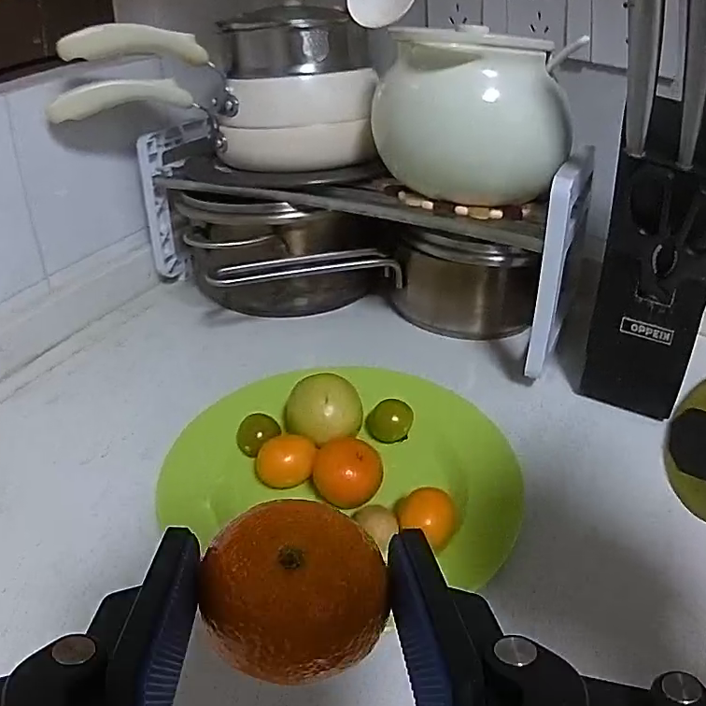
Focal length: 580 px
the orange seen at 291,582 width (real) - 3.6 centimeters
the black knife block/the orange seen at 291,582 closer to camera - The orange
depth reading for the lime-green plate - 36.5 centimeters
